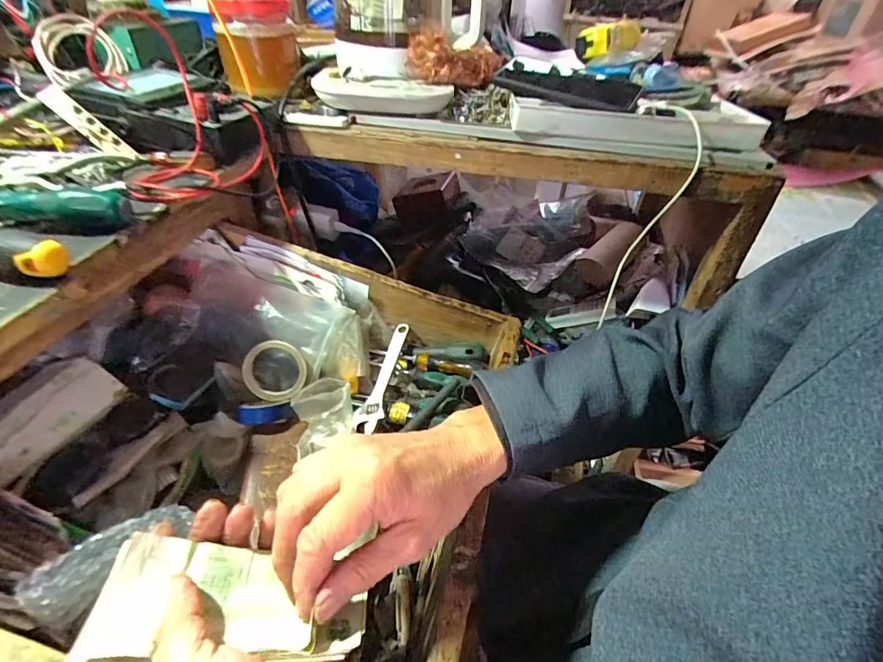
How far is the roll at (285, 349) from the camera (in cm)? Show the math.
Opposite edges: (241, 371), (308, 371)
True size parallel to the image plane ≈ 6.8 cm
Size in pixels = 308 − 241 = 67 px
Focal length ≈ 440 px
Depth = focal length × true size ÷ size in pixels = 440 × 6.8 ÷ 67 = 44.7 cm
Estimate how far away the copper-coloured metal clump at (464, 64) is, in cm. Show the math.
Opposite edges: (408, 42), (502, 66)
True size parallel to the image plane ≈ 12.0 cm
Size in pixels = √((502 − 408)² + (66 − 42)²) = 97 px
Depth = focal length × true size ÷ size in pixels = 440 × 12.0 ÷ 97 = 54.4 cm
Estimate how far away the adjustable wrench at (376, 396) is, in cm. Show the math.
Opposite edges: (409, 326), (357, 432)
True size parallel to the image plane ≈ 13.4 cm
Size in pixels = √((409 − 357)² + (432 − 326)²) = 118 px
Depth = focal length × true size ÷ size in pixels = 440 × 13.4 ÷ 118 = 50.0 cm
